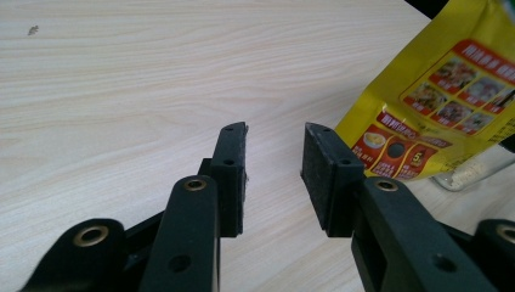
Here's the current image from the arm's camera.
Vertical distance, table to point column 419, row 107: 85 mm
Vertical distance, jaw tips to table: 93 mm
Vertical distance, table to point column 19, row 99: 0 mm
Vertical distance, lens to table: 172 mm
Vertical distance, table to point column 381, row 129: 61 mm
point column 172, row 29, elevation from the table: 0 mm
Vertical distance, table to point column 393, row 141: 57 mm
